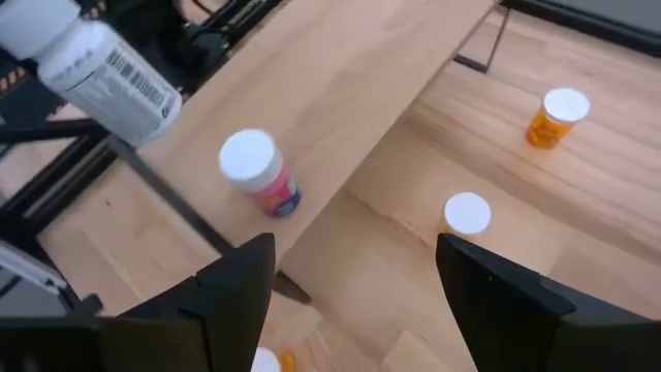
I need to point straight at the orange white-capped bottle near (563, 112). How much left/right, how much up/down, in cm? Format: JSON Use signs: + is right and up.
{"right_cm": 24.6, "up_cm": 0.7}
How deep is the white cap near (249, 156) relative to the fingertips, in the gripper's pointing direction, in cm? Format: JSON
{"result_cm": 11.6}
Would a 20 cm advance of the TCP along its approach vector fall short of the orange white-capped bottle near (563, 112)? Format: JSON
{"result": true}
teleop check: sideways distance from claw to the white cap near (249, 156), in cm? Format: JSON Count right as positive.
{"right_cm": -6.2}
